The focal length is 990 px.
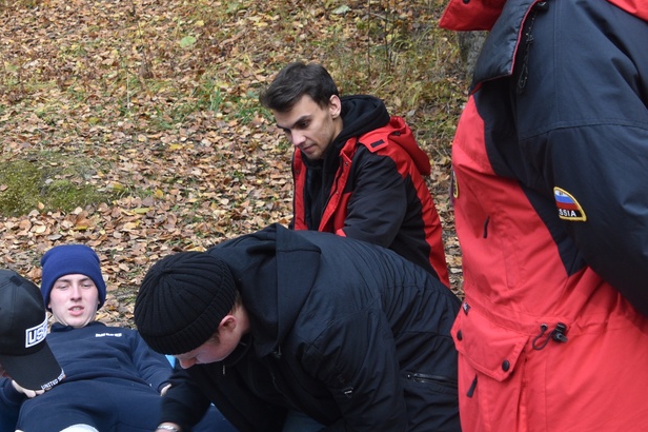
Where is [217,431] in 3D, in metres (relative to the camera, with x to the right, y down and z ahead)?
(-0.41, 0.82, 3.79)

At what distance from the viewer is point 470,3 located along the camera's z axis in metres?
1.79

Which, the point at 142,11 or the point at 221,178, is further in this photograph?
the point at 142,11

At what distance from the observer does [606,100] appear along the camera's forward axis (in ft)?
5.15

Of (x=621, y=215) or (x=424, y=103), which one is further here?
(x=424, y=103)

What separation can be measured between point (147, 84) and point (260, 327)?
6.19m

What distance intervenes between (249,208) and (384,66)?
6.61 ft

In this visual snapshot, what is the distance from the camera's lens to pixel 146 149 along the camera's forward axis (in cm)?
774

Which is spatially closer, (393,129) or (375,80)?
(393,129)

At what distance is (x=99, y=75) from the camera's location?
9192 millimetres

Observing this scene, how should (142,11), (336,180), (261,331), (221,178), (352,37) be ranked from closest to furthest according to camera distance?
(261,331) < (336,180) < (221,178) < (352,37) < (142,11)

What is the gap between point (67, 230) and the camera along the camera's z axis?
661cm

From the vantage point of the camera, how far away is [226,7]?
32.1 feet

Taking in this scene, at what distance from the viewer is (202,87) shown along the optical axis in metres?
8.57

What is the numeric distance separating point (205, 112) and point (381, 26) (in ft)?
5.55

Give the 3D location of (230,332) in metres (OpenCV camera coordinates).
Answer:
(-0.27, 0.34, 2.92)

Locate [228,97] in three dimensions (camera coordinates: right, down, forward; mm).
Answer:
(-807, -1004, 8364)

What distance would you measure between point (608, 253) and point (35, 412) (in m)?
2.99

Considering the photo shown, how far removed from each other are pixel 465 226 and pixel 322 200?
2.59 m

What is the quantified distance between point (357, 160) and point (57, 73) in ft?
19.2

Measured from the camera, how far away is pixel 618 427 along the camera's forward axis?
175 centimetres

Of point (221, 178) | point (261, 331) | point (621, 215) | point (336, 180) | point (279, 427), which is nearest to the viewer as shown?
point (621, 215)

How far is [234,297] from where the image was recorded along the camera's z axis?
2.85 m
